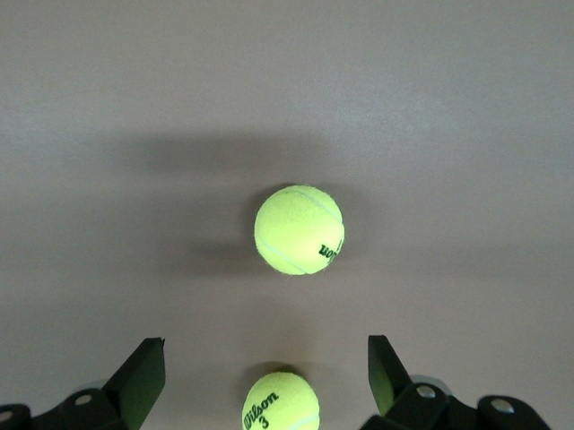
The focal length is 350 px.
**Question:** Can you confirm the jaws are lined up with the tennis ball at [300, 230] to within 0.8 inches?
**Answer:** Nope.

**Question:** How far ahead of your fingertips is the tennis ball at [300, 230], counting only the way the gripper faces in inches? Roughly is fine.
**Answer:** About 3 inches.

